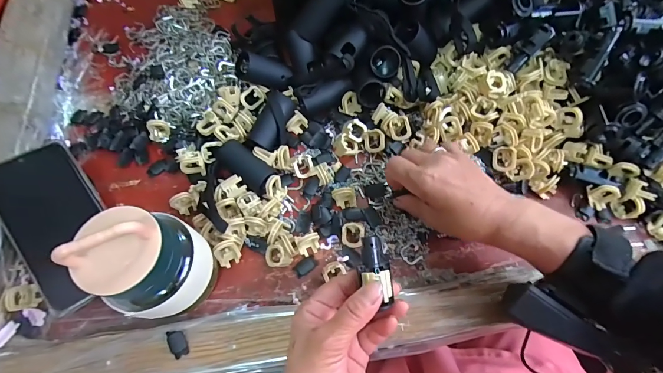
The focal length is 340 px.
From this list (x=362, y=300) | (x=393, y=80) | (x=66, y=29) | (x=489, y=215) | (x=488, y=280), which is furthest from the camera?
(x=66, y=29)

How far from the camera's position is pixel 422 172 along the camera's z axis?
0.280 m

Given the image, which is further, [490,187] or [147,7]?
[147,7]

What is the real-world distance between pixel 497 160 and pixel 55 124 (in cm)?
49.2

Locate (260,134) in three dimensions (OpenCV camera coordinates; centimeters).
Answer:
(-7.5, -5.5, 35.6)

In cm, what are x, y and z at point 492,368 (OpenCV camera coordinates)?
(17.5, 19.8, 36.6)

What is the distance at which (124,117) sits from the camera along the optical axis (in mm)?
387

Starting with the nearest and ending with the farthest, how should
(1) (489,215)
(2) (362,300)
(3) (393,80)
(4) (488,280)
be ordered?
(2) (362,300) → (1) (489,215) → (4) (488,280) → (3) (393,80)

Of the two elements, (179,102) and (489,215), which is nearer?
(489,215)

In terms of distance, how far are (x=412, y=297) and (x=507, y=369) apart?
16.8cm

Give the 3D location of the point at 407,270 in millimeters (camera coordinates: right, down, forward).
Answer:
(73, 80, 323)

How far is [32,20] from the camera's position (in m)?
0.400

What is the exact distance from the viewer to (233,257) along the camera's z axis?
1.059ft

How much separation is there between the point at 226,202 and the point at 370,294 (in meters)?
0.177

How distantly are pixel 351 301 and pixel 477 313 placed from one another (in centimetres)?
12.7

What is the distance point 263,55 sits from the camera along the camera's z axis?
0.383 meters

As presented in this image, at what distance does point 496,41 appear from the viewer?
355mm

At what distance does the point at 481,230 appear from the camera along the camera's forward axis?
0.261 metres

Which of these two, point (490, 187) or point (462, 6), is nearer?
point (490, 187)

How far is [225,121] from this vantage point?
37.0 centimetres

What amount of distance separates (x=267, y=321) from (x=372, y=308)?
11.3 centimetres

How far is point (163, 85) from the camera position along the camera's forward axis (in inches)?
15.23

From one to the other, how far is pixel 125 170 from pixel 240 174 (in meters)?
0.139
